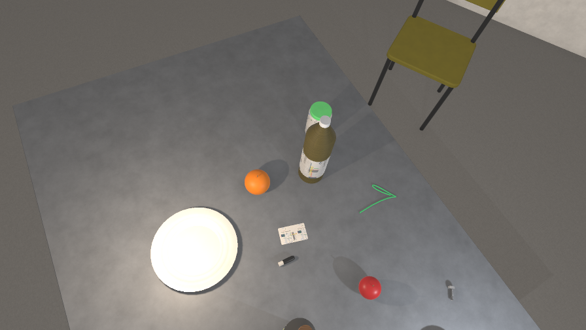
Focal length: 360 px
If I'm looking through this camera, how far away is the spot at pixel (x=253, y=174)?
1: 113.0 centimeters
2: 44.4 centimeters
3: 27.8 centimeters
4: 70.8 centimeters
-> 1
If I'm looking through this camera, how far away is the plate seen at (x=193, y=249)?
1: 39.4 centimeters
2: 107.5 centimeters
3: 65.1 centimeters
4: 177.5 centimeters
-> 2
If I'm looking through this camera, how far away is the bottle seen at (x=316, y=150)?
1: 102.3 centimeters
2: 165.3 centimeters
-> 1
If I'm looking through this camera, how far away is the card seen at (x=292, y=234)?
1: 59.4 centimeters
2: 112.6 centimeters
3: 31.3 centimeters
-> 2
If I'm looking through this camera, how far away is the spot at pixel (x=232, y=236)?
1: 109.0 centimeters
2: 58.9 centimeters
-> 1
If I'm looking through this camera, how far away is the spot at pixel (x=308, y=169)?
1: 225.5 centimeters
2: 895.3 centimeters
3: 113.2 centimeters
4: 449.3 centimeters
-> 3
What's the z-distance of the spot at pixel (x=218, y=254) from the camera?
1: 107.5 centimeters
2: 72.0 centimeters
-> 1
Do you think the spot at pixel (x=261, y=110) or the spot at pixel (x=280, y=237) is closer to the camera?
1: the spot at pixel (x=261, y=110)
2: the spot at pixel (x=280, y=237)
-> 2
